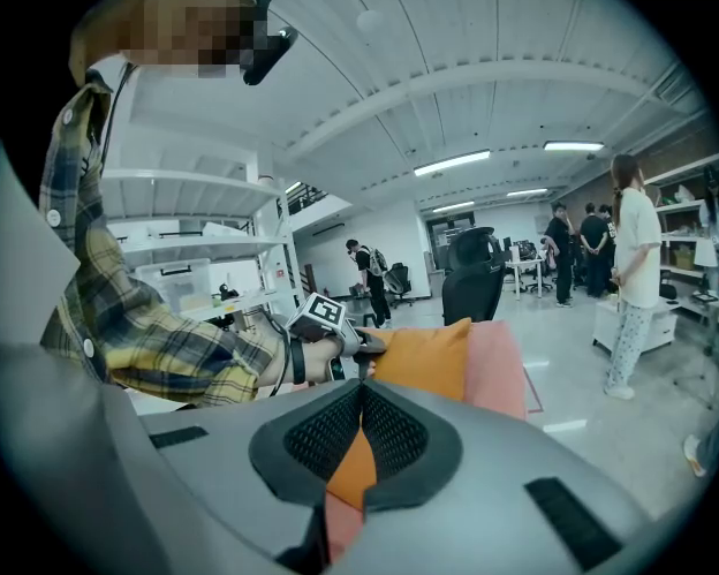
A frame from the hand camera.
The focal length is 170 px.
Prompt: Can you tell if the spot at column 492, row 339 is more than 0.6 m away from the camera? Yes or no?
Response: No

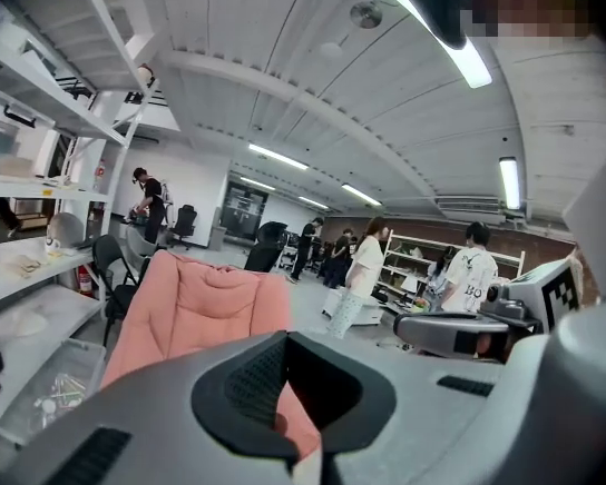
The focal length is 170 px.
Prompt: Can you tell if the spot at column 274, row 312 is more than 0.4 m away from the camera? Yes or no?
Response: Yes

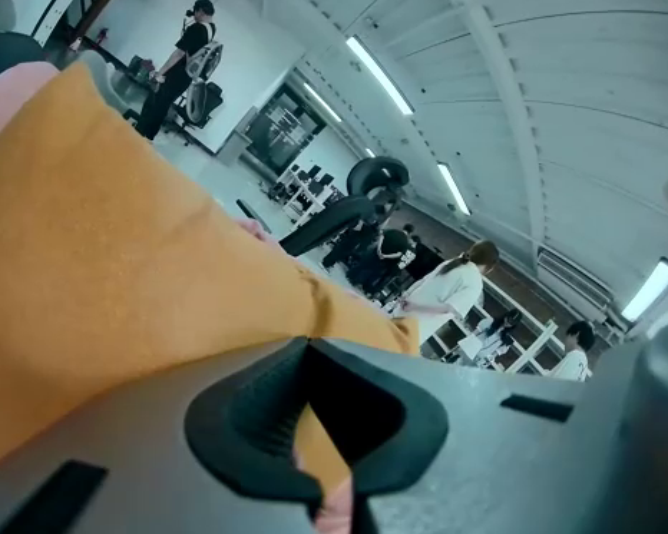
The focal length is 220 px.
Prompt: Can you tell if the spot at column 386, row 208 is more than 1 m away from the camera? Yes or no?
Response: No

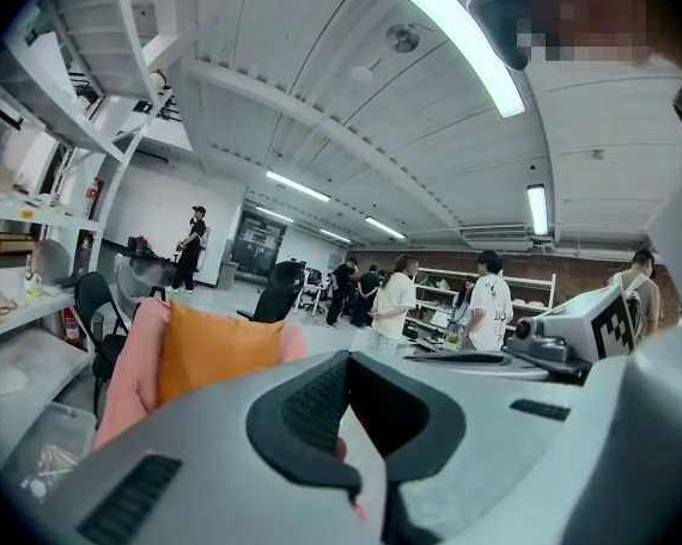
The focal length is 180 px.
Prompt: Can you tell if the spot at column 360, row 177 is more than 5.3 m away from the camera? Yes or no?
Response: No

